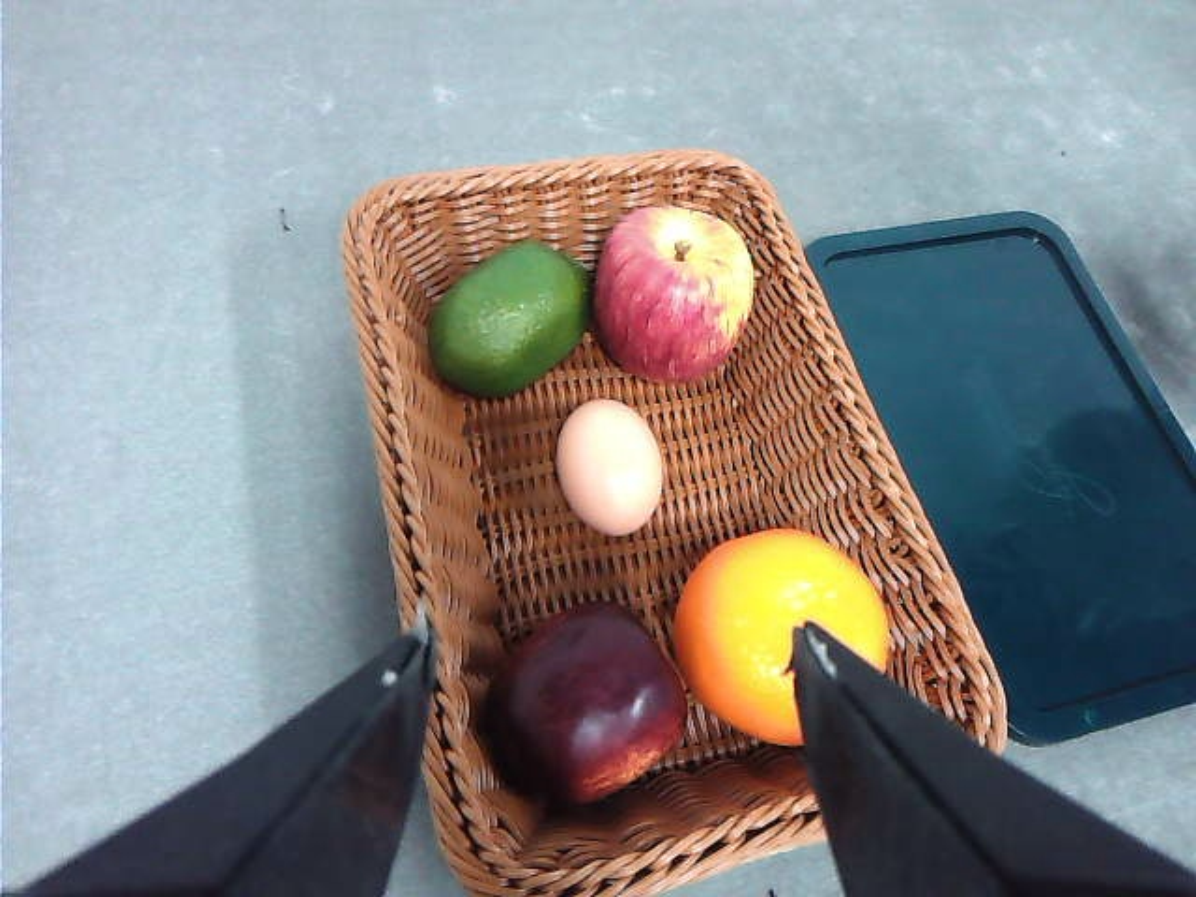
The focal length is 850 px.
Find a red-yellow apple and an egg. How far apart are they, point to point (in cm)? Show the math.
Red-yellow apple: pixel (675, 292), depth ~ 34.9 cm
Egg: pixel (612, 466), depth ~ 34.1 cm
Offset in the image plane ~ 7.6 cm
Depth offset = 34.9 - 34.1 = 0.8 cm
Straight-line distance = sqrt(offset in the image plane**2 + depth offset**2) = sqrt(7.6**2 + 0.8**2) = 7.6 cm
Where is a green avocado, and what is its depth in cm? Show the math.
Position in the image: (509, 316)
Opposite edges: (441, 376), (578, 264)
Apparent size = sqrt((578 - 441)**2 + (376 - 264)**2) = 177 px
Physical size ~ 7.8 cm
Distance from the camera = focal length * physical size / apparent size = 850 * 7.8 / 177 = 37.5 cm
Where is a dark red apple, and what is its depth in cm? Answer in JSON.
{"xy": [583, 701], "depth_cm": 27.5}
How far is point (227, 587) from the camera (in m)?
0.350
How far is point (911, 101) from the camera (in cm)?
54.4
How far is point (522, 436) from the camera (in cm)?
38.5
